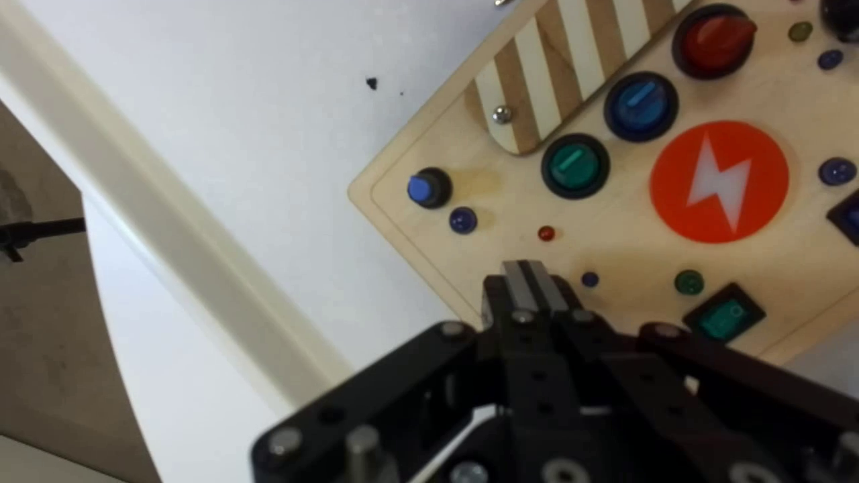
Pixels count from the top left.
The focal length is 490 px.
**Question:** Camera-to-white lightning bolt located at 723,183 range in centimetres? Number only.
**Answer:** 16

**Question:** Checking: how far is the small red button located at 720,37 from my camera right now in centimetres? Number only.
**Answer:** 14

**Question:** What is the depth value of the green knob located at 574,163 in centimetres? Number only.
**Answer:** 17

